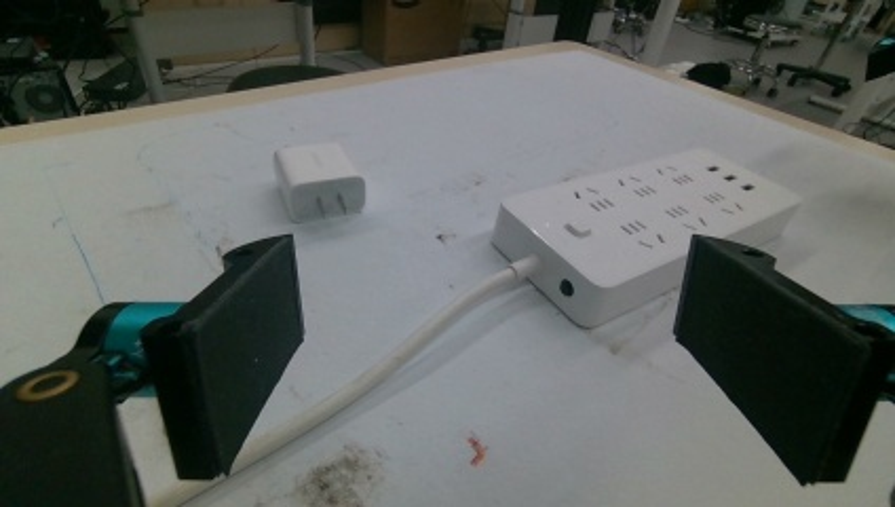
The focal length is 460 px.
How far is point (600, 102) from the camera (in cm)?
51.5
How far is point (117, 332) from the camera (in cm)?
7.1
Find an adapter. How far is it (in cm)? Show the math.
Location: (319, 184)
Endpoints: (282, 187), (359, 175)
Size in pixels = √((359 − 282)² + (187 − 175)²) = 78 px
Real size ≈ 4.5 cm
Depth = focal length × real size ÷ size in pixels = 460 × 4.5 ÷ 78 = 26.5 cm
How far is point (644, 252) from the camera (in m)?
0.247
